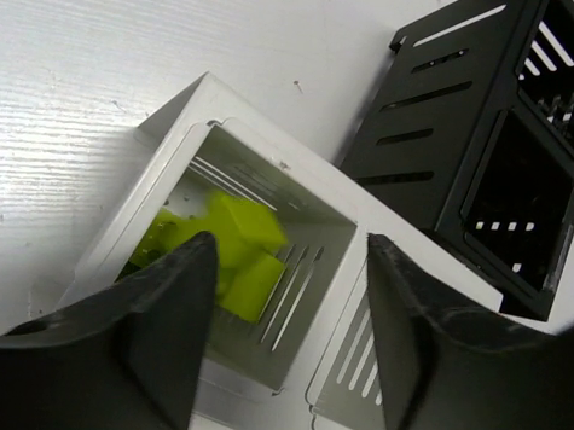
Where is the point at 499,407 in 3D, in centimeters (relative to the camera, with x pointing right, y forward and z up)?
(2.4, 5.3, -2.2)

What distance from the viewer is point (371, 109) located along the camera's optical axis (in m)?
0.34

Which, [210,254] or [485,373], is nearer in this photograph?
[485,373]

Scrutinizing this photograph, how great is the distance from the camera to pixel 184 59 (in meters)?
0.30

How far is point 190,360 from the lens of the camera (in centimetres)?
11.9

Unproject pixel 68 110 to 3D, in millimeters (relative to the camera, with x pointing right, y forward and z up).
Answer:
(-123, 267, 59)

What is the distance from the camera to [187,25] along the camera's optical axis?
299 mm

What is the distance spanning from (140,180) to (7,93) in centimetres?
14.7

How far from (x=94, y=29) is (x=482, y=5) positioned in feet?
0.79

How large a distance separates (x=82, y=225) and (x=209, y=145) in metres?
0.12

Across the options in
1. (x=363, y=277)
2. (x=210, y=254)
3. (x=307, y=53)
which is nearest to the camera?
(x=210, y=254)

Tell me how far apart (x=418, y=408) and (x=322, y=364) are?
0.11 meters

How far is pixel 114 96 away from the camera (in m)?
0.28

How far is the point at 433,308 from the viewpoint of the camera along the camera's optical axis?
8.6 centimetres

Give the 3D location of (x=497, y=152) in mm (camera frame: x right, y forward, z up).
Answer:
(132, 291, 39)

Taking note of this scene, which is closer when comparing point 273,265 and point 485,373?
point 485,373

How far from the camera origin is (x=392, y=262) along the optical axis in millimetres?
114

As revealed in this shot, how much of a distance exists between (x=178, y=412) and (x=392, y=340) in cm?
5.1

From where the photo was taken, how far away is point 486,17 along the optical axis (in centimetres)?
28.4

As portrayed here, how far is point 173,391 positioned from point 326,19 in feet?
1.02

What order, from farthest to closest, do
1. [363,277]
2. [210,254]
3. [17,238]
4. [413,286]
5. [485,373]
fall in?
[17,238] → [363,277] → [210,254] → [413,286] → [485,373]

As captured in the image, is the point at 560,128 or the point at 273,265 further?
the point at 560,128

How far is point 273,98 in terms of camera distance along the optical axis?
0.33m
